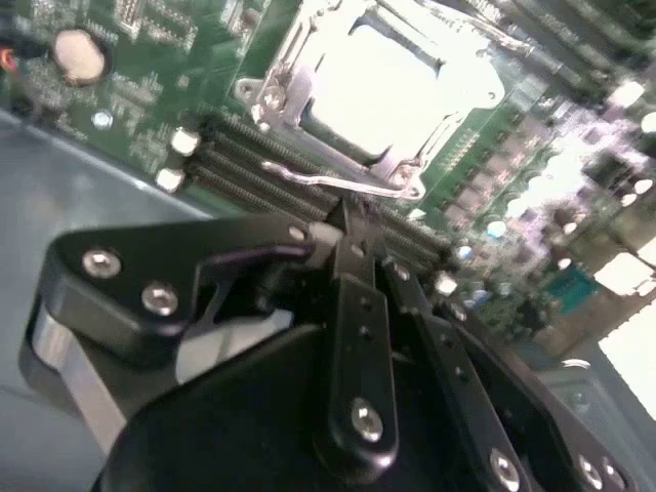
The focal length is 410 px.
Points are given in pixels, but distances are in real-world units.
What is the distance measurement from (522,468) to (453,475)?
12mm

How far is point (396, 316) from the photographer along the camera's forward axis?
0.346 ft

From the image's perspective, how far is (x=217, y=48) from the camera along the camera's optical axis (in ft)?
0.563

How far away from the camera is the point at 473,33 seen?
165 millimetres

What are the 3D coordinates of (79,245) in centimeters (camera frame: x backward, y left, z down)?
(-7.1, 4.3, 0.0)

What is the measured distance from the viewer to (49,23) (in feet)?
0.552

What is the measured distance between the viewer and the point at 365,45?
6.42 inches

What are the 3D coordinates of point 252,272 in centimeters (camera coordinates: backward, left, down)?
(-10.3, 1.9, 0.7)

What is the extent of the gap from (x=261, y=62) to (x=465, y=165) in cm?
10.6

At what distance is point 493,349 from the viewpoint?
108mm

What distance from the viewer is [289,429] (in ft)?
0.207

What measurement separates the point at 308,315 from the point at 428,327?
31mm

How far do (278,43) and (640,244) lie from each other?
7.45 inches

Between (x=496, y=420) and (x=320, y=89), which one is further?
(x=320, y=89)

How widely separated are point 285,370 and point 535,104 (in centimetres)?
17.0

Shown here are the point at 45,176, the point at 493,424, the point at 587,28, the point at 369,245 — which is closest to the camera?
the point at 493,424

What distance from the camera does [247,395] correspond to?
0.065m

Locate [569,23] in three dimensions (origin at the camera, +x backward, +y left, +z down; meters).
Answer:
(-0.162, -0.098, -0.089)

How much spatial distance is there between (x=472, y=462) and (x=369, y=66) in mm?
149

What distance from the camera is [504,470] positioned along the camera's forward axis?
0.064 metres

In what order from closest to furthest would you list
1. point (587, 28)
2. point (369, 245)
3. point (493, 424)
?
point (493, 424), point (369, 245), point (587, 28)

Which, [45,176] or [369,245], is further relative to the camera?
[45,176]

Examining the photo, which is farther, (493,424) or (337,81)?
(337,81)
